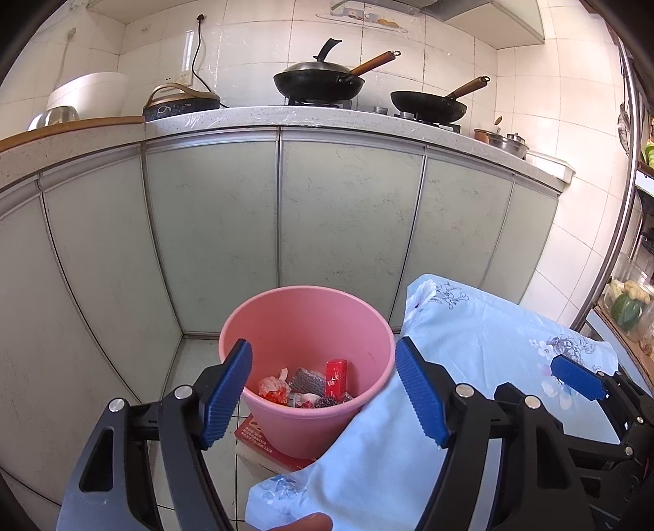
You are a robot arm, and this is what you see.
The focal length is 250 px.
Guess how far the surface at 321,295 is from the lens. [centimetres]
40.3
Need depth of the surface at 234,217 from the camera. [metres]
0.637
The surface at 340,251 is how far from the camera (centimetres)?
73.8
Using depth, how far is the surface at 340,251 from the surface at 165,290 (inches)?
22.8
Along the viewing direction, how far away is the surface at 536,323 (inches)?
13.7
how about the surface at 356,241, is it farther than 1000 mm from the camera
No.
